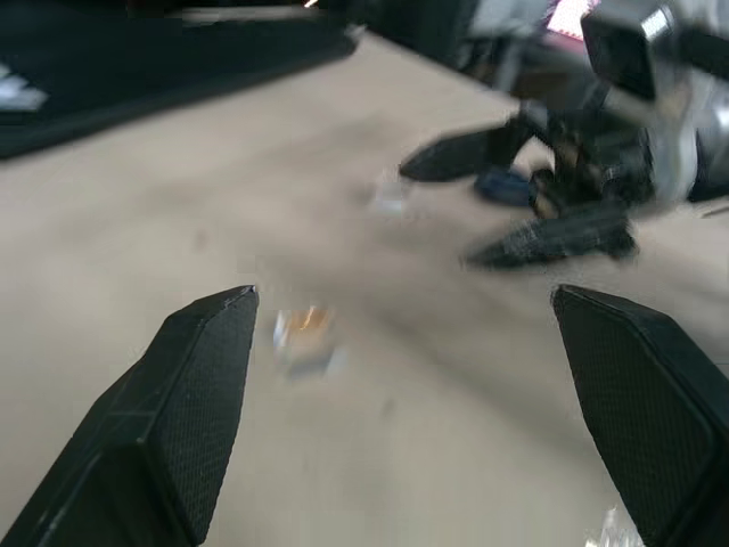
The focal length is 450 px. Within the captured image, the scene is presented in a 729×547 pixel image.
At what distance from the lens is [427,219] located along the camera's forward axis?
356 millimetres

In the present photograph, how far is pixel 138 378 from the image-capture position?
63 mm

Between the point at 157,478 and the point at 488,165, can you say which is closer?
the point at 157,478

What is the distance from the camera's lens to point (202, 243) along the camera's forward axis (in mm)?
278

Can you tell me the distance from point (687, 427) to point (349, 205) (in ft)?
0.99

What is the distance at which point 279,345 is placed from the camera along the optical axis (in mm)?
233

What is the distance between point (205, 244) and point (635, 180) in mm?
239

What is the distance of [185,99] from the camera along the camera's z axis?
0.40m

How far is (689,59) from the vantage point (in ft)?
0.66

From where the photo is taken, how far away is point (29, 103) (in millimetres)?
320

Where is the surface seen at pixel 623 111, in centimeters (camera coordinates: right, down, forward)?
(13.2, -8.4, 23.0)

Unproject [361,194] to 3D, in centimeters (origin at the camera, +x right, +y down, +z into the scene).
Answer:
(-0.4, -6.4, 36.3)

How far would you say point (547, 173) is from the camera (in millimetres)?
270

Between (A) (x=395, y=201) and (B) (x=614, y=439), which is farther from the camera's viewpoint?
(A) (x=395, y=201)

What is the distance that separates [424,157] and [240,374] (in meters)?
0.22

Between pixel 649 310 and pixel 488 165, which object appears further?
pixel 488 165

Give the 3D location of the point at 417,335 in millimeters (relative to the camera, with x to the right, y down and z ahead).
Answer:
(29, 35, 260)

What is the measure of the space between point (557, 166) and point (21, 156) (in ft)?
1.14

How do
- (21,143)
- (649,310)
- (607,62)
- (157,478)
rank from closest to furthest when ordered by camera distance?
(157,478)
(649,310)
(607,62)
(21,143)

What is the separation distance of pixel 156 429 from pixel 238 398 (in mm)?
30

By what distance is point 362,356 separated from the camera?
24.1cm

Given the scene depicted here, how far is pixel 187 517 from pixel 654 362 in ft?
0.23

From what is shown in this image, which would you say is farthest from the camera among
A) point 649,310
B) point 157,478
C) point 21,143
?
point 21,143
